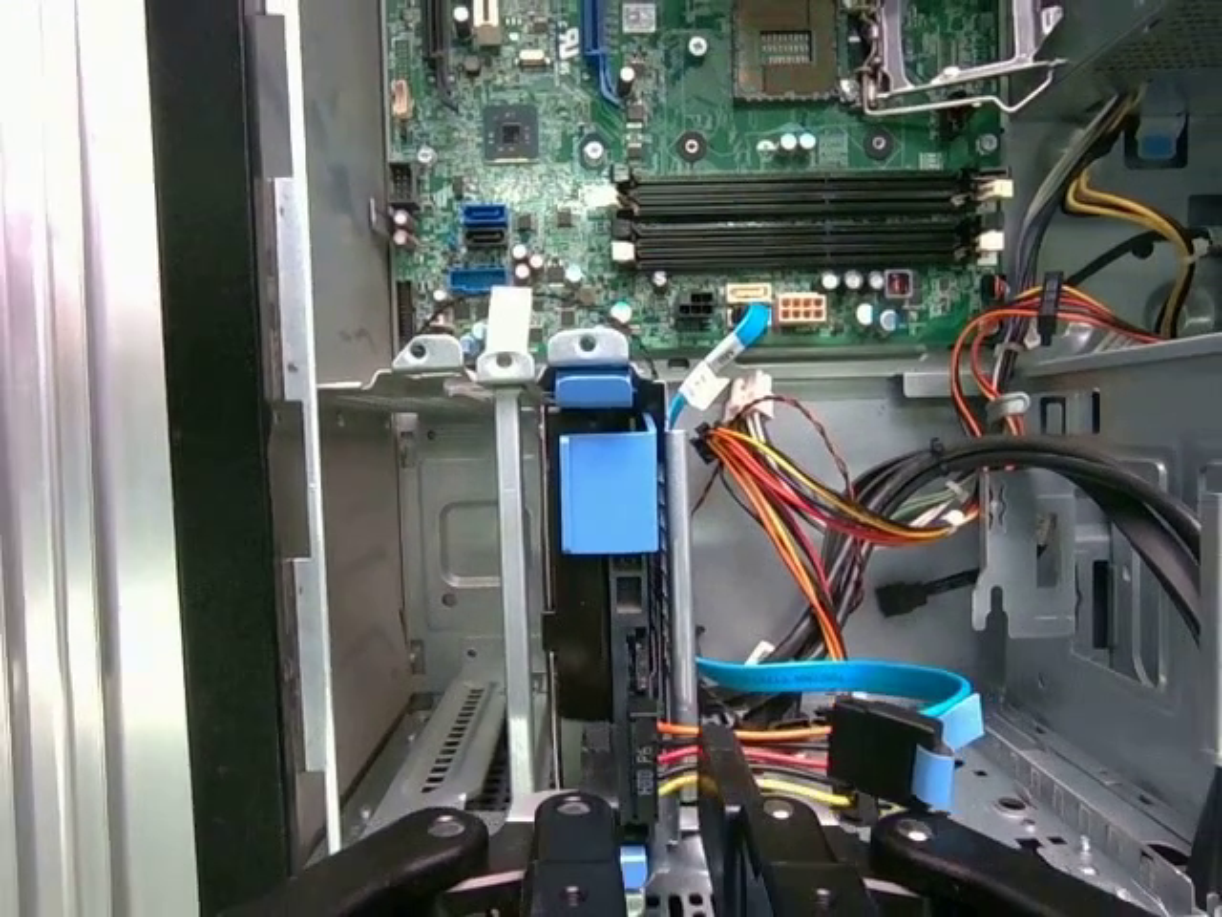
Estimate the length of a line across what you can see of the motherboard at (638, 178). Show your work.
Real size: about 23.2 cm
Opposite edges: (392, 178), (988, 178)
Size in the image = 988 - 392 = 596 px
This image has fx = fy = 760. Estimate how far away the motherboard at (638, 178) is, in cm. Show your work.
Depth = focal length * real size / size in the image = 760 * 23.2 / 596 = 29.6 cm
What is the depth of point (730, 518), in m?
0.322
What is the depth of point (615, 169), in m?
0.299
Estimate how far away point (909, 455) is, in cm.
27.7
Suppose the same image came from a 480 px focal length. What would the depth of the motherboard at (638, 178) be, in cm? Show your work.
Depth = focal length * real size / size in the image = 480 * 23.2 / 596 = 18.7 cm
